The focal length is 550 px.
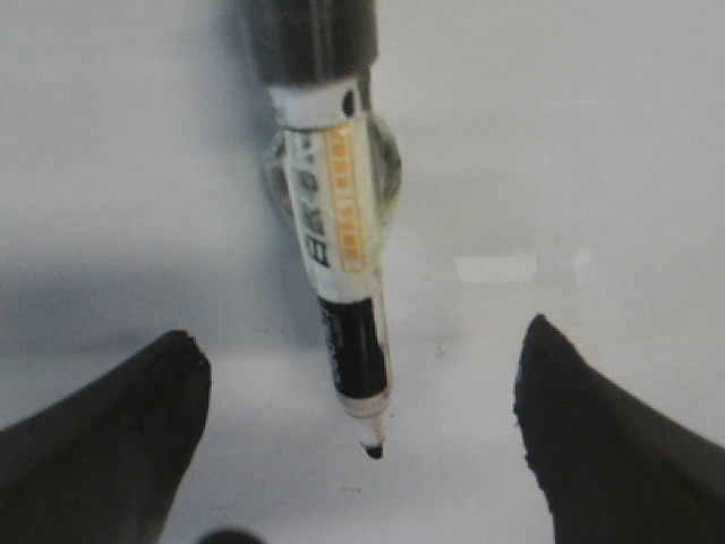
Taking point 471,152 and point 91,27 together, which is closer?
point 91,27

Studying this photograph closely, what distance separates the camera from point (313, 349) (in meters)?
0.167

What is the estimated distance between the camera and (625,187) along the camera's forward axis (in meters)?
0.144

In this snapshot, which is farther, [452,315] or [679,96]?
[452,315]

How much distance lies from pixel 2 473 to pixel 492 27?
115mm

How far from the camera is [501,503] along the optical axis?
21.8 cm

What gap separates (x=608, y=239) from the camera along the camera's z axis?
15.3cm

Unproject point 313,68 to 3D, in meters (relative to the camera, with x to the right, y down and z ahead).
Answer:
(-0.009, -0.030, 0.095)

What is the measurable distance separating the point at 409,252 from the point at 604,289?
0.060m

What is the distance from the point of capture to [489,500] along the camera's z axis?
216 mm

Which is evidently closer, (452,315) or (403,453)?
(452,315)

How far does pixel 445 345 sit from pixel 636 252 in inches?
2.36

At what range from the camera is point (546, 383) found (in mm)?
100

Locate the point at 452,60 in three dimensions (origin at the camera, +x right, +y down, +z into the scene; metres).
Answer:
(0.020, -0.041, 0.123)

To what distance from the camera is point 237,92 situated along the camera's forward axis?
0.403ft

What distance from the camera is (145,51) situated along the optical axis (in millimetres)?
117

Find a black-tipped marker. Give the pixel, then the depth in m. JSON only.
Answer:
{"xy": [341, 283], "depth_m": 0.117}

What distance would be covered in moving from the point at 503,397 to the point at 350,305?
90 mm
